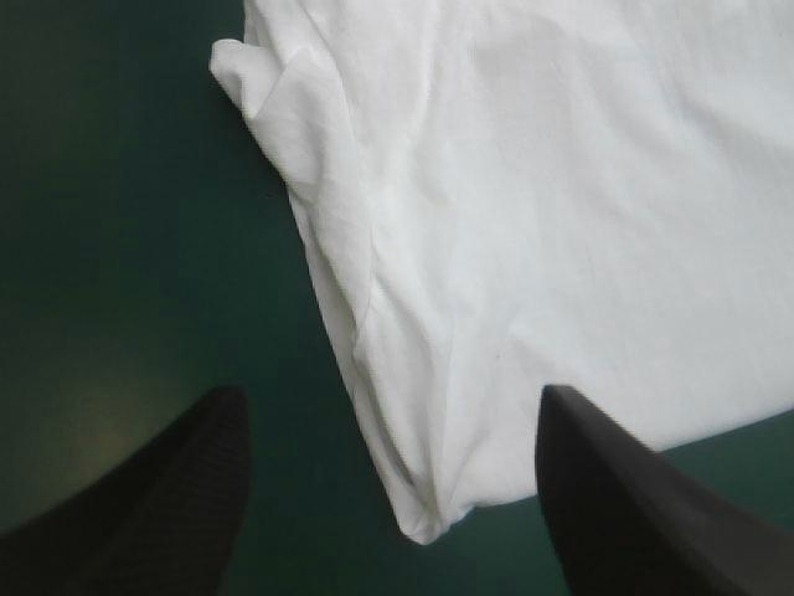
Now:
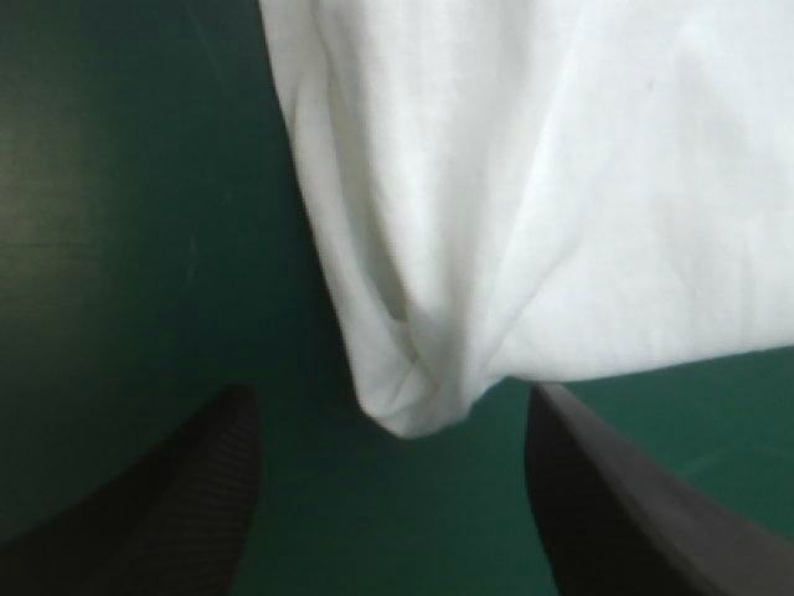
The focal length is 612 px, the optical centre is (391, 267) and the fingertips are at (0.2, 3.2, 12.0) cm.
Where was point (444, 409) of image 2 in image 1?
[438, 525]
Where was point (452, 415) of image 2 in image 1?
[441, 527]
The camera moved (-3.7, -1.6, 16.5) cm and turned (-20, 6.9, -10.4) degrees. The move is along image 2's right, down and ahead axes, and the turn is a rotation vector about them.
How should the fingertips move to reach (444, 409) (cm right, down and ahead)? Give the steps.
In image 1: (438, 525)
Lens distortion: small
Without the rotation = (438, 525) rotated by (20, -6.9, 10.4) degrees = (338, 296)
Shift in y = 296 - 409 = -113 px
Pixels from centre = 296 - 267 = 29 px
Depth = (focal length × move down - pixels from centre × move ahead) / shift = (612 × (-1.6) - 29 × 16.5) / (-113) = (-979.2 - 478.5) / (-113) = -1457.7 / (-113) = 12.9 cm
Right of the camera = (x - centre x) × depth / focal length = (444 - 391) × 12.9 / 612 = 1.1 cm
Down from the camera = (y - centre y) × depth / focal length = (409 - 267) × 12.9 / 612 = 3.0 cm
From the fingertips = (right, down, depth) - fingertips = (1.1, 3.0, 12.9) - (0.2, 3.2, 12.0) = (0.9, -0.2, 0.9) cm
Between the fingers? maybe
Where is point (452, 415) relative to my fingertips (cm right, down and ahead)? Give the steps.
In image 1: (441, 527)
Lens distortion: small
Without the rotation = (441, 527) rotated by (20, -6.9, 10.4) degrees = (340, 298)
Shift in y = 298 - 415 = -117 px
Pixels from centre = 298 - 267 = 31 px
Depth = (focal length × move down - pixels from centre × move ahead) / shift = (612 × (-1.6) - 31 × 16.5) / (-117) = (-979.2 - 511.5) / (-117) = -1490.7 / (-117) = 12.7 cm
Right of the camera = (x - centre x) × depth / focal length = (452 - 391) × 12.7 / 612 = 1.3 cm
Down from the camera = (y - centre y) × depth / focal length = (415 - 267) × 12.7 / 612 = 3.1 cm
From the fingertips = (right, down, depth) - fingertips = (1.3, 3.1, 12.7) - (0.2, 3.2, 12.0) = (1.1, -0.1, 0.7) cm
Between the fingers? maybe
